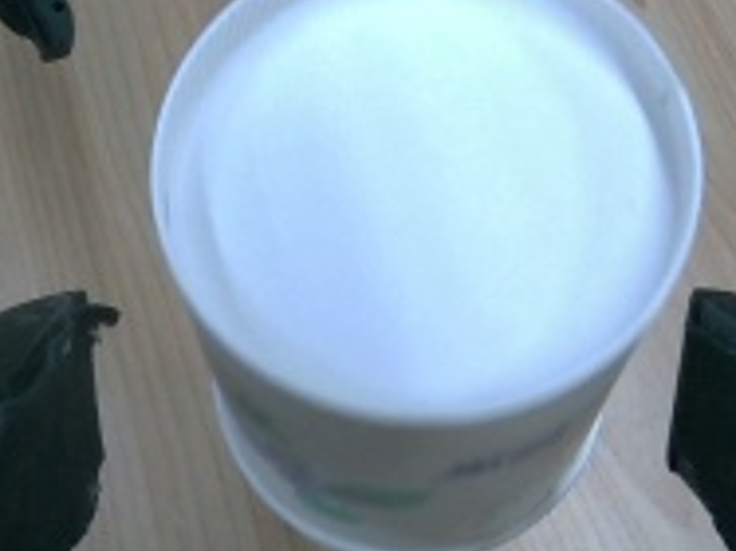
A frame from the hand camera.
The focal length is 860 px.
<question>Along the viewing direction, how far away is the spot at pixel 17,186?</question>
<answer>29.4 cm</answer>
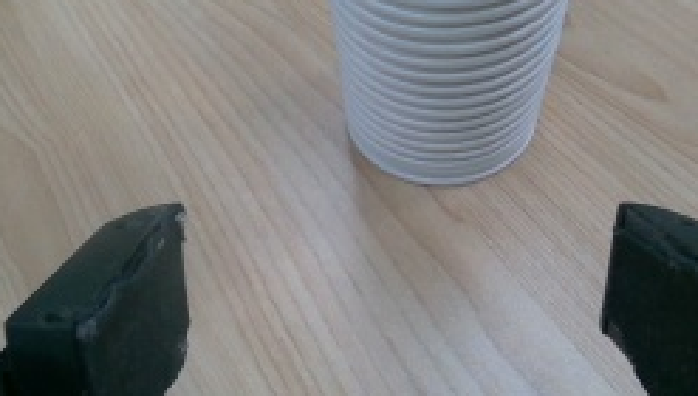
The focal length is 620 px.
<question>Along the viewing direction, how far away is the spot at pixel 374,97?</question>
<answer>19.3 cm</answer>
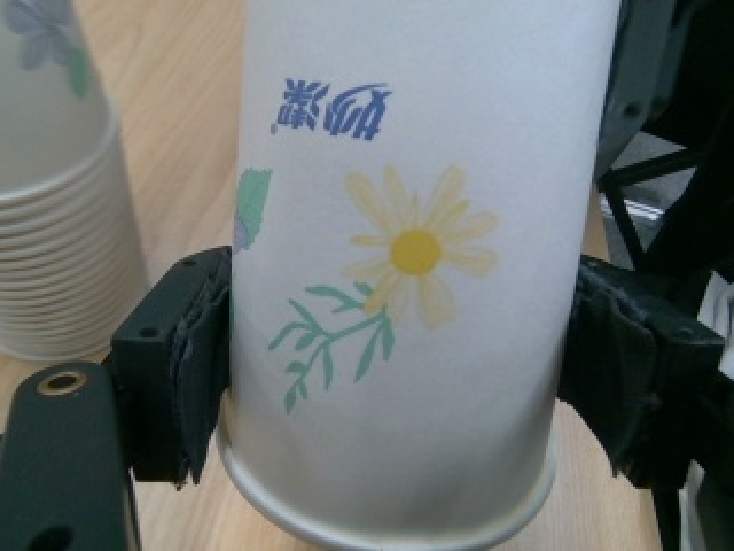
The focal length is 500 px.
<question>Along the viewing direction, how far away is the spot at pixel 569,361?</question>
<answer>9.7 cm</answer>
